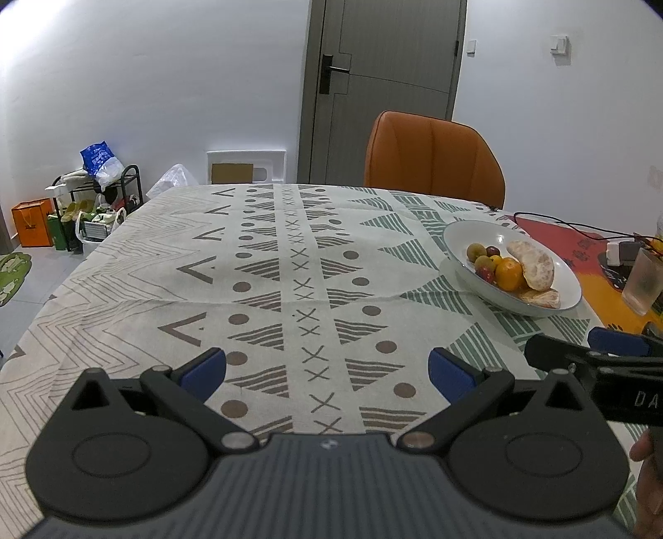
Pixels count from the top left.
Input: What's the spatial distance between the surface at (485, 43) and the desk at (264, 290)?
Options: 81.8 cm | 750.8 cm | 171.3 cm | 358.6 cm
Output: 171.3 cm
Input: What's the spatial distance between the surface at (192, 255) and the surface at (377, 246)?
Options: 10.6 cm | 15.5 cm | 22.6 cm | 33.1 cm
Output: 22.6 cm
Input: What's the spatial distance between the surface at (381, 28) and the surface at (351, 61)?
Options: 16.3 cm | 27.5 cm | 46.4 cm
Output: 27.5 cm
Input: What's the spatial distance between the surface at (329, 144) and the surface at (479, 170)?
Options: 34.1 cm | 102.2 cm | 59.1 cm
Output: 102.2 cm
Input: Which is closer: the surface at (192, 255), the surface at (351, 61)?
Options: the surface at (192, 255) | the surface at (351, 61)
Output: the surface at (192, 255)
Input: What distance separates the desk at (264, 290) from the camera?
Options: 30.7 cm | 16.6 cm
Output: 30.7 cm
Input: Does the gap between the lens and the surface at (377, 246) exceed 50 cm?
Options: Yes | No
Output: No
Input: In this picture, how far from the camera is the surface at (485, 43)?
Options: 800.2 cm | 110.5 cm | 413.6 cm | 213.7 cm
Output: 110.5 cm
